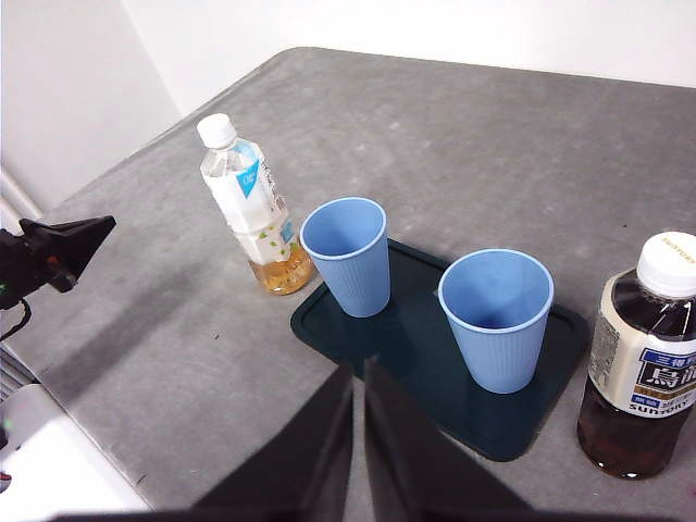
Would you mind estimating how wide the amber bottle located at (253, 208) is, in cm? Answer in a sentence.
For the amber bottle located at (253, 208), the width is 5.9 cm.
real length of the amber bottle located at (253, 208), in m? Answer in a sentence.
The physical length of the amber bottle located at (253, 208) comes to roughly 0.210 m.
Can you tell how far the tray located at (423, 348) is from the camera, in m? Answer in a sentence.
The range from the camera to the tray located at (423, 348) is 0.470 m.
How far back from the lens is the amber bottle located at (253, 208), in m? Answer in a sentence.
The amber bottle located at (253, 208) lies at roughly 0.483 m from the camera.
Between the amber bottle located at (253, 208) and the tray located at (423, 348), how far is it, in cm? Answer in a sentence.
Measured in 3D, the distance from the tray located at (423, 348) to the amber bottle located at (253, 208) is 21.4 cm.
